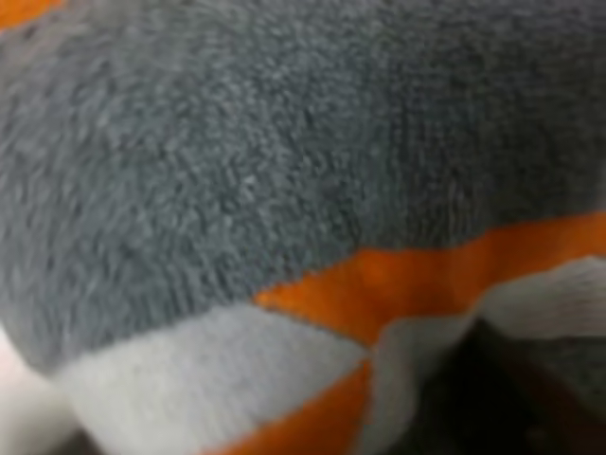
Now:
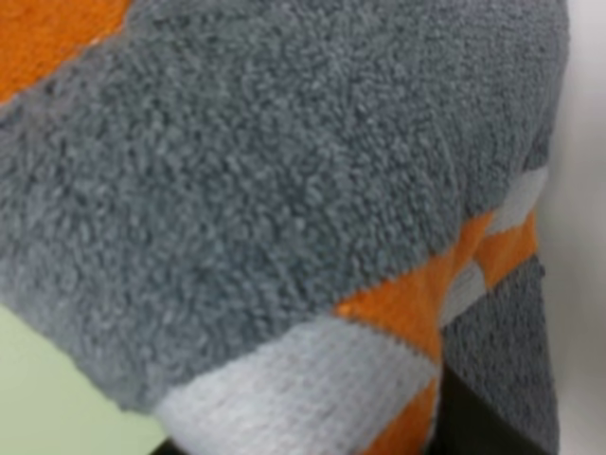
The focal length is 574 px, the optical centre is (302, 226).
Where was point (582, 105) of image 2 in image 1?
out of view
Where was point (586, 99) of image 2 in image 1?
out of view
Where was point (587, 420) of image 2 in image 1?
out of view
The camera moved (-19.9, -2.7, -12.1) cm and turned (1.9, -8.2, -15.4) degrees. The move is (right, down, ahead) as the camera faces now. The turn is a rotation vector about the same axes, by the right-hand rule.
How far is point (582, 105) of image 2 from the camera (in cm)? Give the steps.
Same point in image 1: out of view, so can't triangulate
Depth by eye ≈ 23.4 cm
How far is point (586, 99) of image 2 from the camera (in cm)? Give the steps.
Same point in image 1: out of view, so can't triangulate
Depth by eye ≈ 23.4 cm
